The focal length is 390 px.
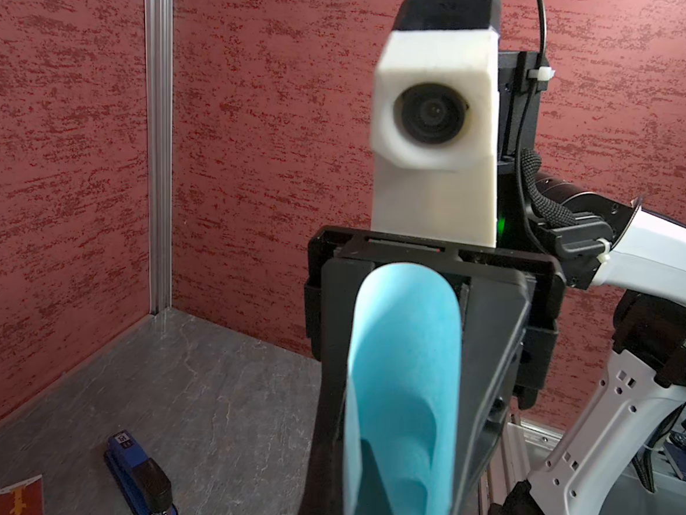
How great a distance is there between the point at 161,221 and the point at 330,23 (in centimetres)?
51.6

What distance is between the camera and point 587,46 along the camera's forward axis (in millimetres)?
573

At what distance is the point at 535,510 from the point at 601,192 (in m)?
0.451

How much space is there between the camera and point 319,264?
0.168m

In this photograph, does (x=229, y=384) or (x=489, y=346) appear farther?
(x=229, y=384)

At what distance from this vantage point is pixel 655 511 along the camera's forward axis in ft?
2.190

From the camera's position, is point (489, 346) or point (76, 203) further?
point (76, 203)

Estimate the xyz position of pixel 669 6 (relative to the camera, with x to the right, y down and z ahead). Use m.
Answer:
(0.457, -0.330, 0.533)

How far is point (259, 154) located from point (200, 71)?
0.601ft

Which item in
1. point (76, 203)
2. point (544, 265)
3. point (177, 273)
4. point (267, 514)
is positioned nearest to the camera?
point (544, 265)

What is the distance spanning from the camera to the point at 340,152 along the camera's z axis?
2.370 feet

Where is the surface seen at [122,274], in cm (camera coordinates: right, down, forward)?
(-45.1, 3.0, 80.6)

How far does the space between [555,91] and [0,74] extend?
78.1 cm

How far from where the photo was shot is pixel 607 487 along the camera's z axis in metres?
0.428

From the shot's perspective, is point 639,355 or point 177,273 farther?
point 177,273

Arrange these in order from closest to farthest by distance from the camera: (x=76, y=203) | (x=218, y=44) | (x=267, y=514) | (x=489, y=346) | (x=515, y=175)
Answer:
(x=489, y=346), (x=515, y=175), (x=267, y=514), (x=76, y=203), (x=218, y=44)

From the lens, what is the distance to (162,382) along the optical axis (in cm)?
72.8

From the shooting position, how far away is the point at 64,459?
57.2cm

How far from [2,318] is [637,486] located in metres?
1.069

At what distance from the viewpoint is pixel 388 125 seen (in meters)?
0.118

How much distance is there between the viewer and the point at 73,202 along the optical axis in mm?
652

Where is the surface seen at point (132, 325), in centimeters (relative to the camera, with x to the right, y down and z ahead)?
(-44.7, 13.3, 84.1)

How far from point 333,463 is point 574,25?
0.696 meters
